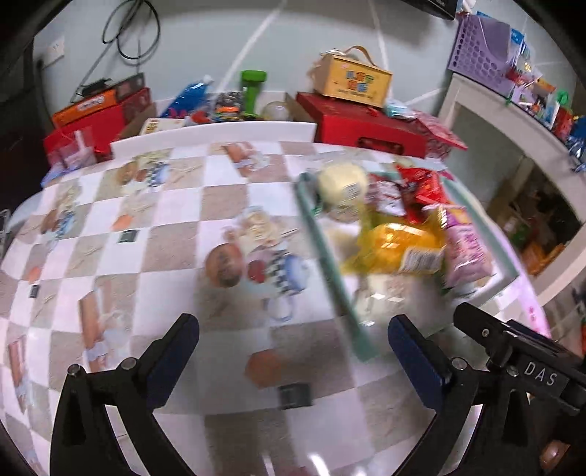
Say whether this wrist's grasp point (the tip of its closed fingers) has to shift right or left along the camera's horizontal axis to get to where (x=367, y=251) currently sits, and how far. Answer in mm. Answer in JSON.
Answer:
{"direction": "right", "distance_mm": 64}

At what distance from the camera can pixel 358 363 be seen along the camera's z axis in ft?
0.552

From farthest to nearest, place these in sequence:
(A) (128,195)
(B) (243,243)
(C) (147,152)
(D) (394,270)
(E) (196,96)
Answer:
(E) (196,96) > (C) (147,152) > (A) (128,195) > (B) (243,243) > (D) (394,270)

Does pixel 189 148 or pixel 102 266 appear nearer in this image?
pixel 102 266

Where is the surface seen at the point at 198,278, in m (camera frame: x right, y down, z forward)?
(-0.087, 0.024, 0.198)

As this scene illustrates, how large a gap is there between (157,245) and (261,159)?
20.1cm

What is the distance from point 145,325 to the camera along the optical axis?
160 mm

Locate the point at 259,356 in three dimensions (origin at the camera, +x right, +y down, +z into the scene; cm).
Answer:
(-2.5, 8.2, 16.3)

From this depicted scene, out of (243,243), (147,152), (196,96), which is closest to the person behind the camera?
(243,243)

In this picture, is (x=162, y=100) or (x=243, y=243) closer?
(x=243, y=243)

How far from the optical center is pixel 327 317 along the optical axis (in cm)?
19.3

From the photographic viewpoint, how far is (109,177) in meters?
0.257

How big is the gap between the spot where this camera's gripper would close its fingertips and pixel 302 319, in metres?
0.063

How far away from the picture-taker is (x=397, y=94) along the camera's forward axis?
59.6 centimetres

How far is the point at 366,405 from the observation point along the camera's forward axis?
5.69 inches

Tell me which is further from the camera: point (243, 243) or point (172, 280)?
point (243, 243)

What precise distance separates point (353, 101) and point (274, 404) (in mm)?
719

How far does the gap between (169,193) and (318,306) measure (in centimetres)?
23.7

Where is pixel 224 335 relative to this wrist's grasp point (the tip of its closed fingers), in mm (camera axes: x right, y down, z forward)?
(-54, 33, 38)

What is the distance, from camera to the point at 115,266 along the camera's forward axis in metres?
0.188

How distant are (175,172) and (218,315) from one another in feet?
0.744

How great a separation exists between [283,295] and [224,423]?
122mm

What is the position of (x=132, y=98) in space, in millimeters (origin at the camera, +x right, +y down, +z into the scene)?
(-398, -383, 354)

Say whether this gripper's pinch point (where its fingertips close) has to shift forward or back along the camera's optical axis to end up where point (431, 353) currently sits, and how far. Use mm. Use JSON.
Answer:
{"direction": "back", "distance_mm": 63}

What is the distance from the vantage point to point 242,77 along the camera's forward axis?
46.6 cm

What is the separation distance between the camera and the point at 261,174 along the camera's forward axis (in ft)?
1.006

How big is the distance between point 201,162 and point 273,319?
254mm
